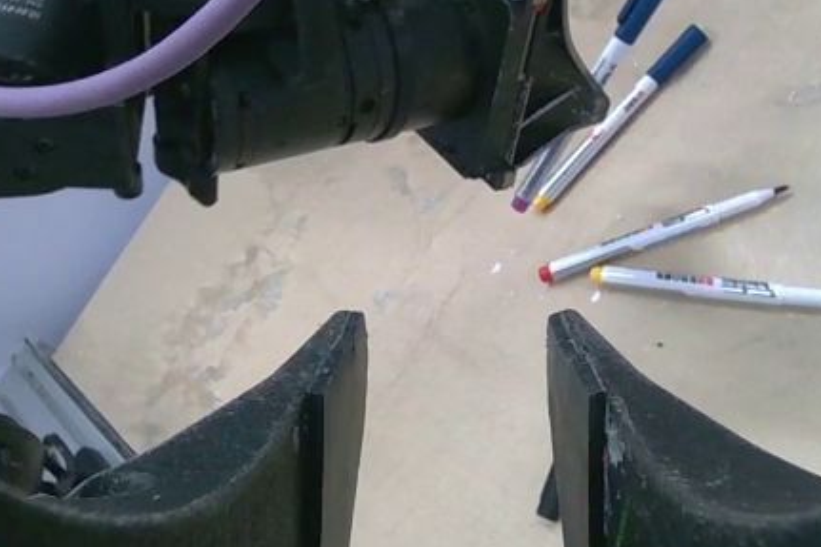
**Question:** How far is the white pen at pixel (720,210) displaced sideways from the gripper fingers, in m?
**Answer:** Probably 0.129 metres to the right.

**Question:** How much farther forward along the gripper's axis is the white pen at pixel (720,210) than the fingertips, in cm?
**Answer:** Approx. 18.5 centimetres.

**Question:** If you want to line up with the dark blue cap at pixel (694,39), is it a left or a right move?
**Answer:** I'd say right.

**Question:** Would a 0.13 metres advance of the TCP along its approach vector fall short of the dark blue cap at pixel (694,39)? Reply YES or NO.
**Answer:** YES

